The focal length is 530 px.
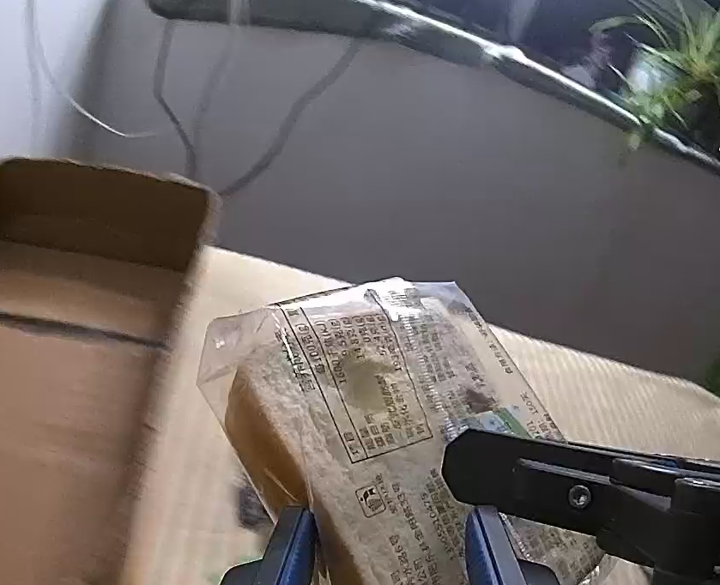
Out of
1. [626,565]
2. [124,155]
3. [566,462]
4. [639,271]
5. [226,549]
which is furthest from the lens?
[639,271]

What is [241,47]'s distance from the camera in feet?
1.933

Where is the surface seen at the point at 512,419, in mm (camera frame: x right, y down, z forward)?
(44, 36, 145)

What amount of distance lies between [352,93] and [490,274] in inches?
13.29

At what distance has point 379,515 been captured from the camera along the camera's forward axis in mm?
115

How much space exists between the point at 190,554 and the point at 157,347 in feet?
0.396

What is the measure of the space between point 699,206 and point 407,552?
83.0cm

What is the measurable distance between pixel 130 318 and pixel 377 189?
0.470 meters

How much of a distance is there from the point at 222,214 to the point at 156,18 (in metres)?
0.289

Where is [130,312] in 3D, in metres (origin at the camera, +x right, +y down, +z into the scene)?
(-0.135, 0.008, 0.290)

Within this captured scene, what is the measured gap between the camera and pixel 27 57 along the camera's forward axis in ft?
1.334

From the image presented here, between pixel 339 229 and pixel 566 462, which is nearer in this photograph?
pixel 566 462

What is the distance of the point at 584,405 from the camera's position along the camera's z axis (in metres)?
0.368

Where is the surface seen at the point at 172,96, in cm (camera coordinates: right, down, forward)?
(-23.7, -25.6, 61.1)

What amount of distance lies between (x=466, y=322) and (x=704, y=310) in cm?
89.4

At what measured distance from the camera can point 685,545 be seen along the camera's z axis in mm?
60

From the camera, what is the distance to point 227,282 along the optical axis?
353 millimetres

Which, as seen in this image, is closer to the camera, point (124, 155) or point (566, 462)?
point (566, 462)

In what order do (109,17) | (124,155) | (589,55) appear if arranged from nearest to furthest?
1. (109,17)
2. (124,155)
3. (589,55)

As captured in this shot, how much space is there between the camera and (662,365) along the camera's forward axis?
0.903m

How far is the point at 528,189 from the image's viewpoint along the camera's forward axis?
2.316 ft

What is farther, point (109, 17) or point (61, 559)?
point (109, 17)

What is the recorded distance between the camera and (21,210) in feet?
1.004
